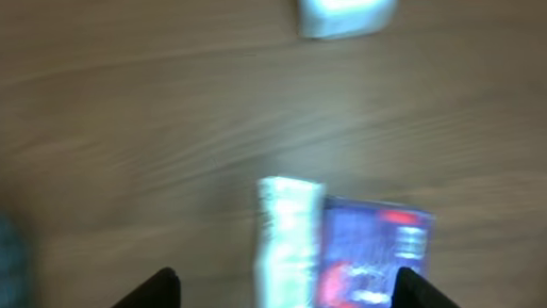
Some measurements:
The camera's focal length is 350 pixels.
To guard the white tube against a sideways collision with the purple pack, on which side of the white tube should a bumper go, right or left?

right

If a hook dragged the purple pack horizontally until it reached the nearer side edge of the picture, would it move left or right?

right

